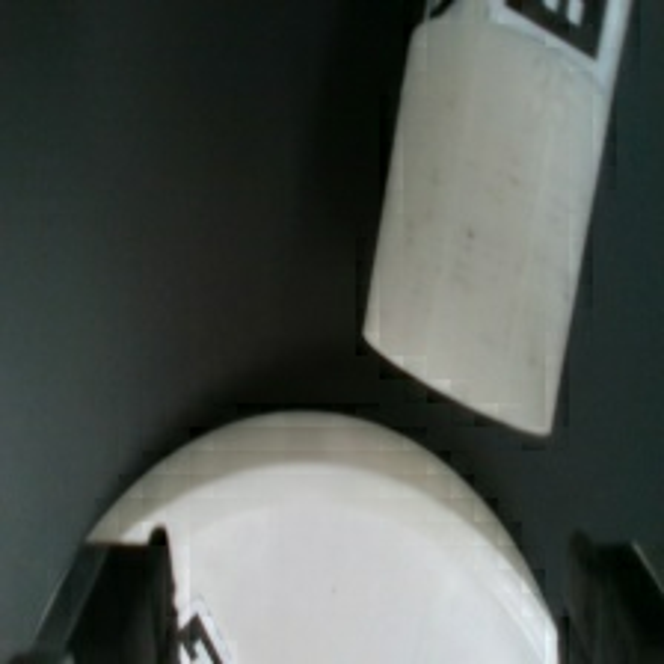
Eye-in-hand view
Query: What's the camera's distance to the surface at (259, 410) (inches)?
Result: 5.3
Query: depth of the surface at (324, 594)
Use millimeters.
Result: 143
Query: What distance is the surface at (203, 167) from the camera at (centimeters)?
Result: 12.2
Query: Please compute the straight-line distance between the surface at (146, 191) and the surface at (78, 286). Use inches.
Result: 0.9
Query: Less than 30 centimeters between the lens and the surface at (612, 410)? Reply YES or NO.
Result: YES.
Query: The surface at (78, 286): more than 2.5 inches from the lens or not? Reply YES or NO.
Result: YES.
